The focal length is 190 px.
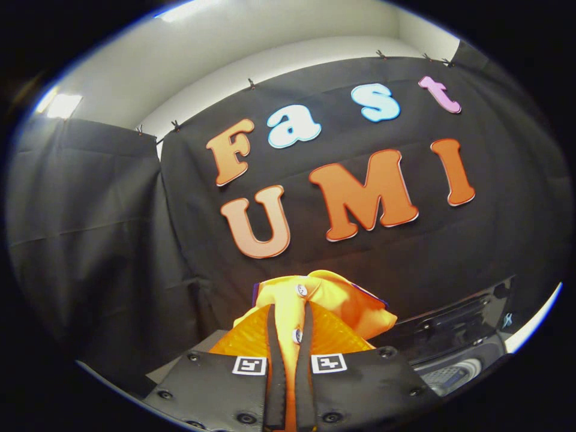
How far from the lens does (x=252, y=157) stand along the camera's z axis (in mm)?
803

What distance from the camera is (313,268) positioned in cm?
74.6

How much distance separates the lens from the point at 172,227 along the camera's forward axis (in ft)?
2.889

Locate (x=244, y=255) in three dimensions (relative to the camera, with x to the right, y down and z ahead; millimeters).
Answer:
(-196, 205, 840)

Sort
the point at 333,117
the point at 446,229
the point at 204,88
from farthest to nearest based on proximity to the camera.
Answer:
1. the point at 204,88
2. the point at 333,117
3. the point at 446,229

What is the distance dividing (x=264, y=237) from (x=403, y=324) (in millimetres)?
792

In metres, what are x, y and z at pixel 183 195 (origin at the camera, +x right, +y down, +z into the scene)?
(-0.543, -0.122, 0.901)

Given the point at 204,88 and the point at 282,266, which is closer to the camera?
the point at 282,266

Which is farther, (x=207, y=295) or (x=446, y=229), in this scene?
(x=207, y=295)

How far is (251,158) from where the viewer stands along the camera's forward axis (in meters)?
0.805

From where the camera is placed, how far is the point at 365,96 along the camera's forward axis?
65.3cm

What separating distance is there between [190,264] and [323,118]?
3.268 ft

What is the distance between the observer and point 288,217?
2.504 ft

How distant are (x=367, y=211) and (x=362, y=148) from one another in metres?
0.281

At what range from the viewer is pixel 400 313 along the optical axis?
0.625 m

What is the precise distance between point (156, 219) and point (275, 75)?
1.128 metres

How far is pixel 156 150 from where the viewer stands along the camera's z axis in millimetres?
979
